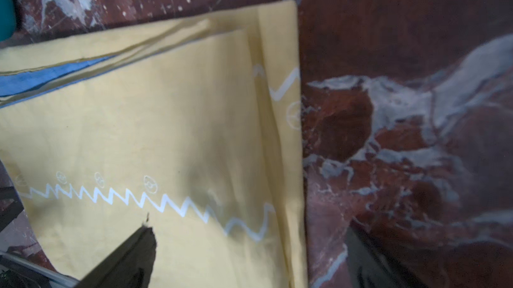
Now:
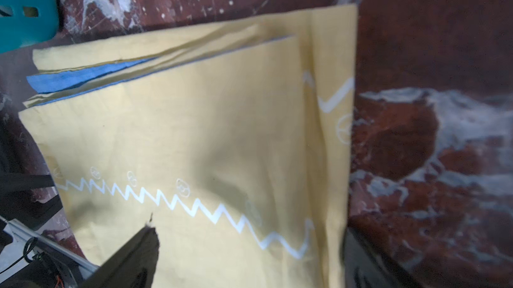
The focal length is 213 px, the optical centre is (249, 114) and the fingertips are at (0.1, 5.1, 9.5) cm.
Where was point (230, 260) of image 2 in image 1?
[201, 252]
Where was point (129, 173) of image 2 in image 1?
[96, 174]
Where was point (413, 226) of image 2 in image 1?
[359, 202]
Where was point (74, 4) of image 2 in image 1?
[32, 3]
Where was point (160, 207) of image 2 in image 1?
[130, 206]
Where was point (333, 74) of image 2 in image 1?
[280, 65]
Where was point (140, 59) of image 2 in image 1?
[101, 57]
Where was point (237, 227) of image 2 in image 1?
[203, 217]
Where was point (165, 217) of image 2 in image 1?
[136, 217]
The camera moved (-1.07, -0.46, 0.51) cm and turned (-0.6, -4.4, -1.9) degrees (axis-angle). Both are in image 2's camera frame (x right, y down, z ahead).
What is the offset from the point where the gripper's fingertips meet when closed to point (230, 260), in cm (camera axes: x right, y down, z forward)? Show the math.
In image 1: (201, 252)
Lens distortion: small
With the camera's turn undone = (201, 252) rotated by (0.6, 4.4, 1.9) degrees = (214, 245)
Disparity in x = 214 - 230 = -16 px
Pixels from centre = 214 - 249 = -35 px
Depth = (focal length · move right - pixels from centre · move ahead) / disparity = (213 · (-1.07) - (-35) · 0.51) / (-16) = (-227.91 - (-17.85)) / (-16) = -210.06 / (-16) = 13.1 cm
Right of the camera ≈ -1.2 cm
Down from the camera ≈ 8.4 cm
From the fingertips = (right, down, depth) - fingertips = (-1.2, 8.4, 13.1) - (0.1, 5.1, 9.5) = (-1.3, 3.3, 3.6) cm
Between the fingers? no
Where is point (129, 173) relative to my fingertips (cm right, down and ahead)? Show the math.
In image 1: (96, 174)
Lens distortion: small
With the camera's turn undone = (96, 174) rotated by (0.6, 4.4, 1.9) degrees = (118, 164)
Disparity in x = 118 - 129 = -11 px
Pixels from centre = 118 - 249 = -131 px
Depth = (focal length · move right - pixels from centre · move ahead) / disparity = (213 · (-1.07) - (-131) · 0.51) / (-11) = (-227.91 - (-66.81)) / (-11) = -161.1 / (-11) = 14.6 cm
Right of the camera ≈ -8.2 cm
Down from the camera ≈ 3.8 cm
From the fingertips = (right, down, depth) - fingertips = (-8.2, 3.8, 14.6) - (0.1, 5.1, 9.5) = (-8.3, -1.3, 5.1) cm
Between the fingers? no
